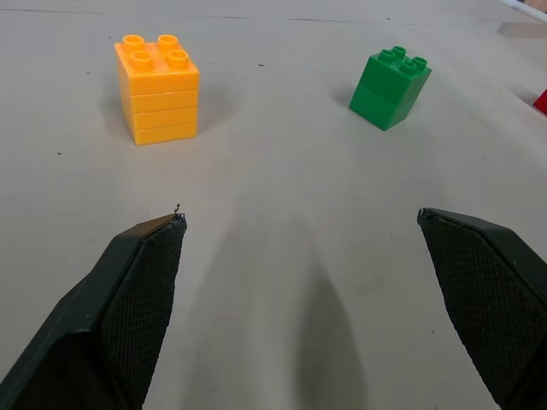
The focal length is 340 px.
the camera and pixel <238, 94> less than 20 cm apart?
no

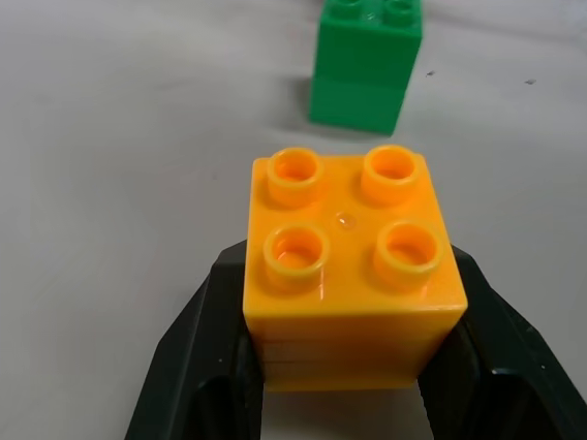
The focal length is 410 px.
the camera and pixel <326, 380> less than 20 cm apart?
yes

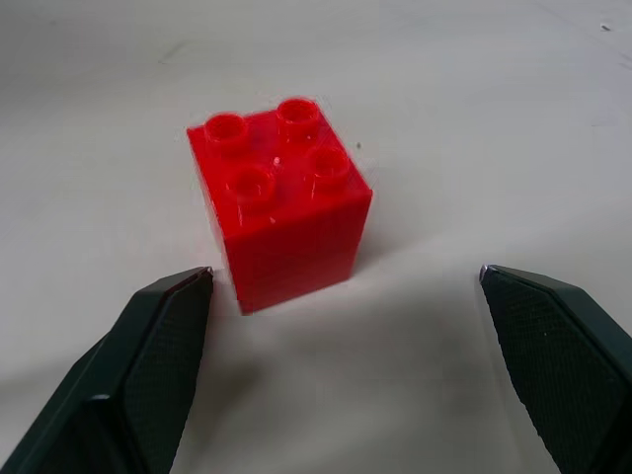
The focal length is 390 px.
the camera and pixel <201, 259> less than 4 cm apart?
no

